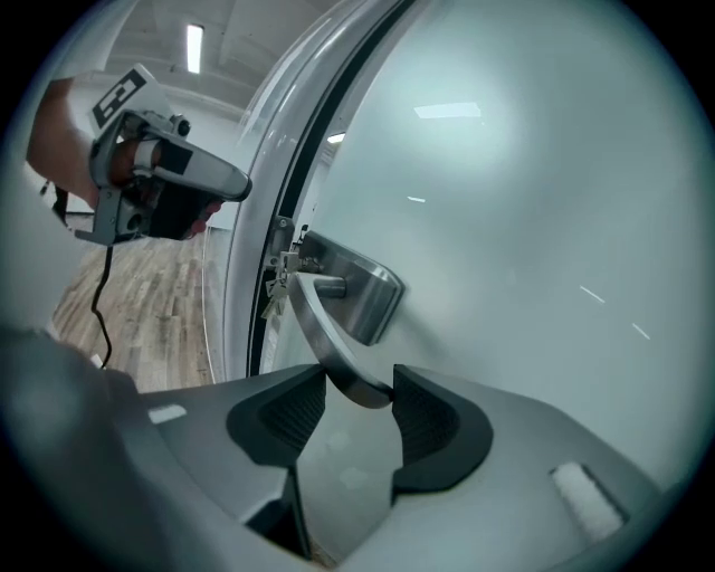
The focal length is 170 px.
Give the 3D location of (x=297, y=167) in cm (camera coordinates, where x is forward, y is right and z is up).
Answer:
(17.4, -7.5, 14.0)

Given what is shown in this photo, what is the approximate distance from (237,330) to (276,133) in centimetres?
27.2

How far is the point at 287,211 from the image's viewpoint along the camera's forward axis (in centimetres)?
19.1

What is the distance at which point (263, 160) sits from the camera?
15.7cm

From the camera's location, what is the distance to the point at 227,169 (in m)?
0.092

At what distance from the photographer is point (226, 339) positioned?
0.226m

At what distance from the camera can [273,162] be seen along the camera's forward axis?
0.519 ft

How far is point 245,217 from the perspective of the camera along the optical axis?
0.172 m

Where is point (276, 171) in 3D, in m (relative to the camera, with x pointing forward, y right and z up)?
(0.164, -0.097, 0.130)

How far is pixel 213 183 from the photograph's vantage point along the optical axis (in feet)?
0.295

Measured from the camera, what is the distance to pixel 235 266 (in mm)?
187

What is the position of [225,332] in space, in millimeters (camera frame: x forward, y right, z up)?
(224, -217, -81)

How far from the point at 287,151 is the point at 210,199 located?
4.18 inches

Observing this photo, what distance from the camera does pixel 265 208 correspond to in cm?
17.5

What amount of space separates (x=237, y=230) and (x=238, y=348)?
18.5 cm
